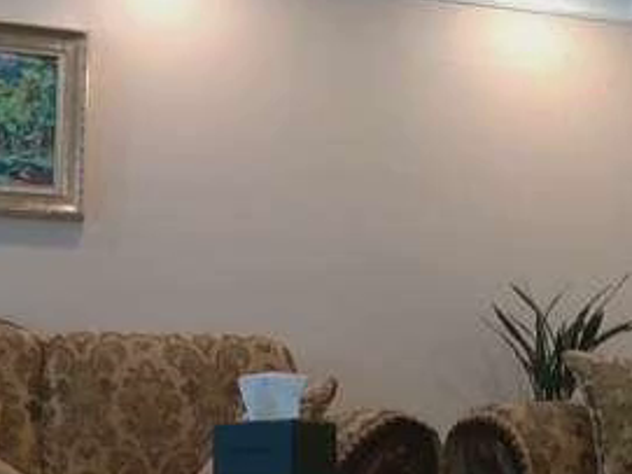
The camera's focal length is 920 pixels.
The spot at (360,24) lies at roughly 3.55 m from the camera.
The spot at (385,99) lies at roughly 3.50 m from the camera.
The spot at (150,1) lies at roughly 3.26 m from the camera.
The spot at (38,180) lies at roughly 2.93 m from the camera.
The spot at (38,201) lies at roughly 2.91 m from the camera.
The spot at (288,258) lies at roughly 3.18 m from the camera.
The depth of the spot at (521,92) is 3.74 m.
